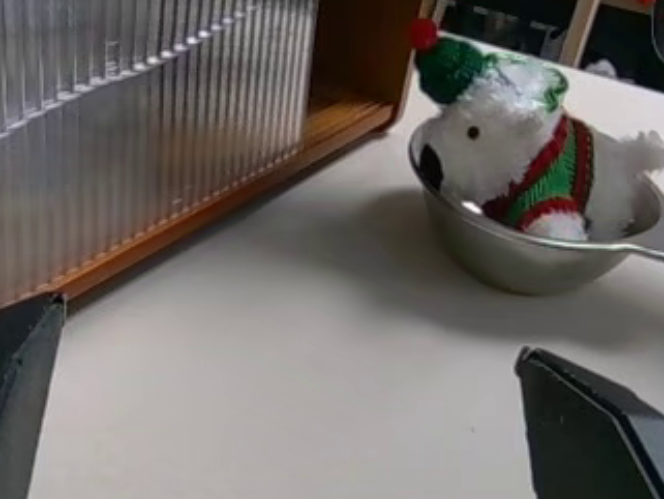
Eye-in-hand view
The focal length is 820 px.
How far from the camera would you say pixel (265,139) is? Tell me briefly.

15.2 inches.

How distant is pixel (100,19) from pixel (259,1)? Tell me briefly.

My estimate is 3.5 inches.

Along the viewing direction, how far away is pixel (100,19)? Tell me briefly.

I'd say 10.4 inches.

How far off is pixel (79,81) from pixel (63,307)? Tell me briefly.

Approximately 7.1 inches.

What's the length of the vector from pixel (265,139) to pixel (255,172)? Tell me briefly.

Approximately 0.7 inches.

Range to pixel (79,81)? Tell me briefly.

Its depth is about 10.5 inches.

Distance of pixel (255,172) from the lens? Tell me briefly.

The depth is 15.5 inches.

